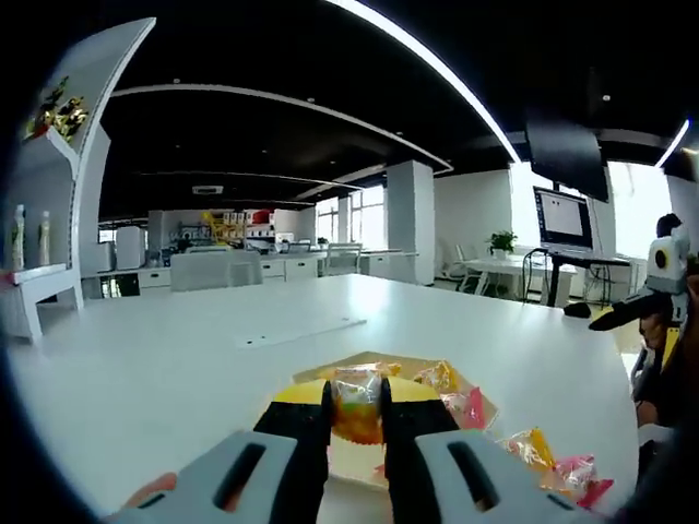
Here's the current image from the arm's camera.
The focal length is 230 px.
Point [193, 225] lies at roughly 5.3 m from the camera.
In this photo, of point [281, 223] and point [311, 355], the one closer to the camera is point [311, 355].
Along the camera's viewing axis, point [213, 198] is 5.5 m out.
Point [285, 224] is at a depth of 6.1 m.
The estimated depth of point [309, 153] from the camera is 3.9 m.
